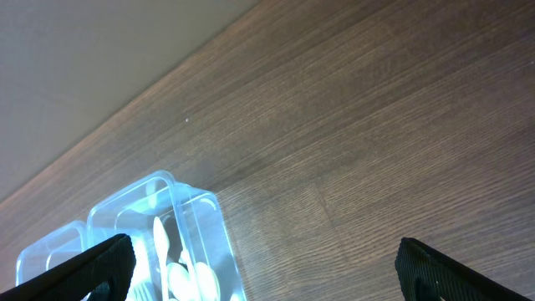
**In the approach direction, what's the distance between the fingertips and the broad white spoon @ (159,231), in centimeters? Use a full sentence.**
Depth-wise, along the approach, the broad white spoon @ (159,231) lies in front of the fingers by 22.7 centimeters.

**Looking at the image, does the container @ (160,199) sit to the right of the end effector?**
no

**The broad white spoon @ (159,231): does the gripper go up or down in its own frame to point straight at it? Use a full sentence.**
In the gripper's frame, pointing straight at the broad white spoon @ (159,231) requires the gripper to move down.

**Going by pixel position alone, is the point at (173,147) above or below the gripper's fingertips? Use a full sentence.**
In the picture, the point at (173,147) is above the gripper's fingertips.

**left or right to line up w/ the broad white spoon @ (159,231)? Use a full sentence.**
Relative to the end effector, the broad white spoon @ (159,231) falls on the left.

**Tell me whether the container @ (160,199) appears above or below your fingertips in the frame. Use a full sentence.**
The container @ (160,199) appears above the fingertips in the frame.

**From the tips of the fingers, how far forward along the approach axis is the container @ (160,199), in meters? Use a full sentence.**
Depth-wise, along the approach, the container @ (160,199) lies in front of the fingers by 0.231 meters.

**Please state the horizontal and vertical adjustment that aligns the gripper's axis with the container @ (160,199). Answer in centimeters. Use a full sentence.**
The in-plane displacement from the gripper axis to the container @ (160,199) amounts to 14.2 centimeters to the left and 14.1 centimeters down.

